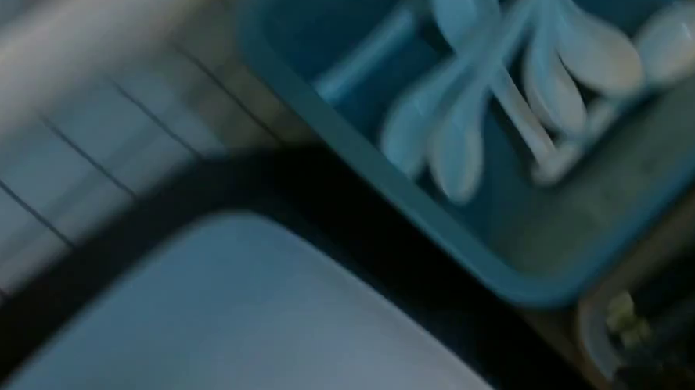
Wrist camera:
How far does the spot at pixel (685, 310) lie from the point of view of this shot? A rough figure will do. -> 41 cm.
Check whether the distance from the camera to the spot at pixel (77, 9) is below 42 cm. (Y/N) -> Y
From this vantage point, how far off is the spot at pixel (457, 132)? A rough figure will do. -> 41 cm or so.
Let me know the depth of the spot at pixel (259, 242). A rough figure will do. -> It's about 38 cm away.
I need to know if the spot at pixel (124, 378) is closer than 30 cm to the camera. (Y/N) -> N
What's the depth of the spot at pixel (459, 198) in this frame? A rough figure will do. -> Depth: 40 cm.
